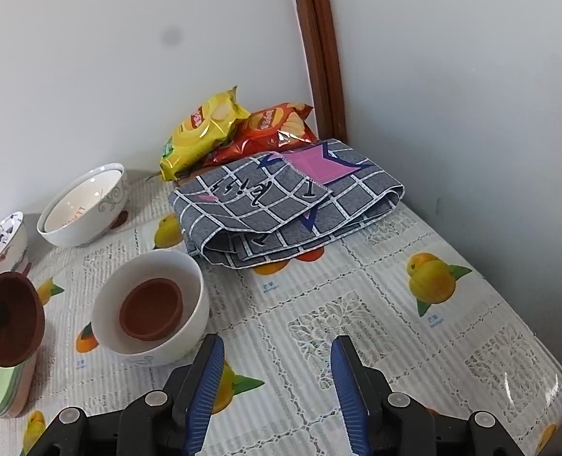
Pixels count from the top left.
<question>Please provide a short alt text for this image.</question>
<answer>Bowls, a folded checked cloth and snack packets on a fruit-patterned tablecloth, viewed from above a black gripper.</answer>
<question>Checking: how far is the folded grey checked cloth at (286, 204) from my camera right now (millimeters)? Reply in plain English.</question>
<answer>The folded grey checked cloth at (286, 204) sits about 369 mm away.</answer>
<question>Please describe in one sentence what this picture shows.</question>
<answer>The picture shows a black gripper in front of a table with a fruit-patterned covering, on which there are white and brown bowls, a folded grey checked cloth, and yellow and red snack packets against a pale wall.</answer>
